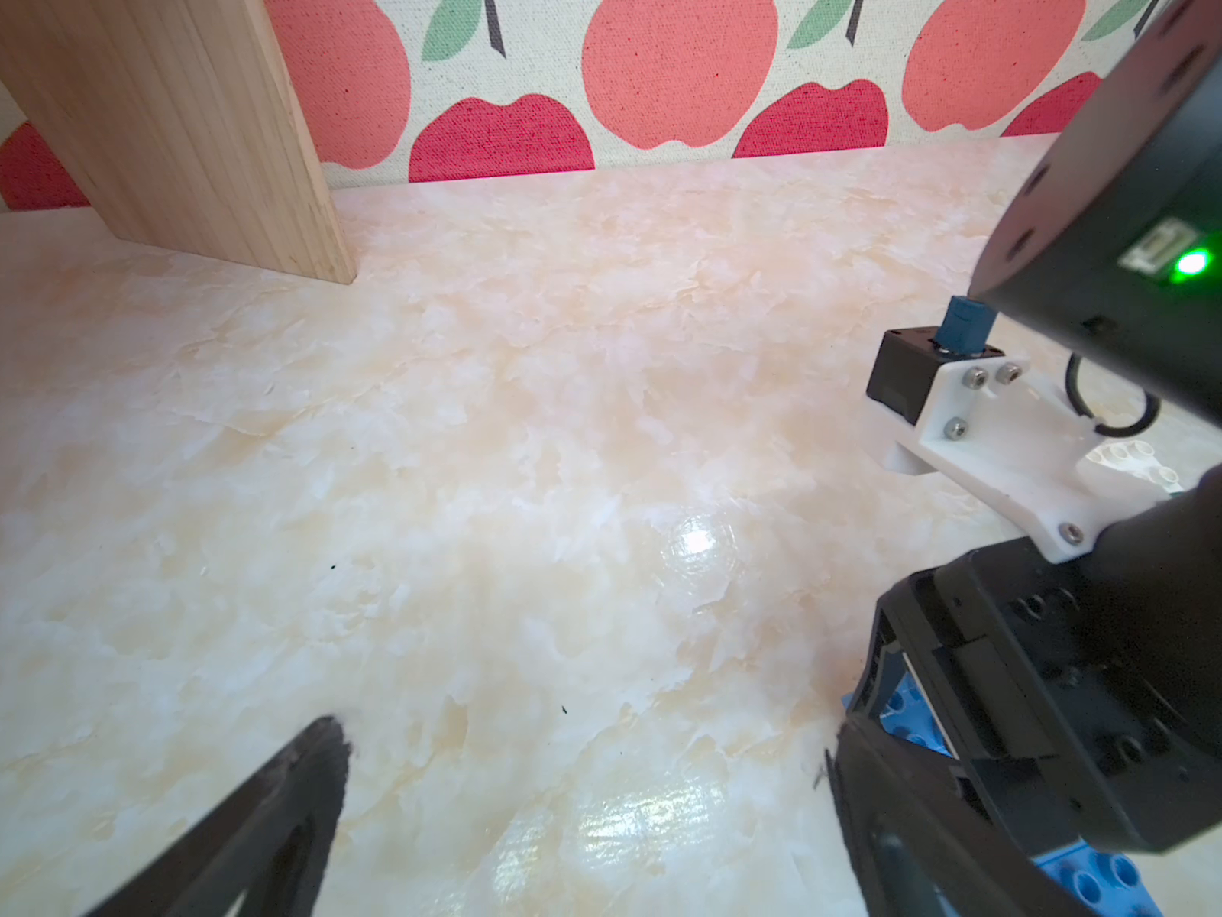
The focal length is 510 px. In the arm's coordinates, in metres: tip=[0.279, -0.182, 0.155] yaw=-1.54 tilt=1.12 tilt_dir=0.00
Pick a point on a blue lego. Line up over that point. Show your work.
Blue lego: at (1100, 886)
Spot straight below the gripper: (575, 807)
Error right in the picture ≈ 0.140 m
Error up in the picture ≈ -0.022 m
Picture right, in the arm's axes = (cos(yaw), sin(yaw)) = (cos(-1.54), sin(-1.54)) = (0.031, -1.000)
Picture up, in the arm's axes = (-sin(yaw), cos(yaw)) = (1.000, 0.031)
Move = error right × picture right + error up × picture up = 0.140 × (0.031, -1.000) + (-0.022) × (1.000, 0.031) = (-0.018, -0.141) m
Target = tip + move = (0.279, -0.182) + (-0.018, -0.141) = (0.261, -0.323) m
Length of the move = √((-0.018)² + (-0.141)²) = 0.142 m
Lined up to begin with (within 0.02 m)? 0.142 ≥ 0.02, so no
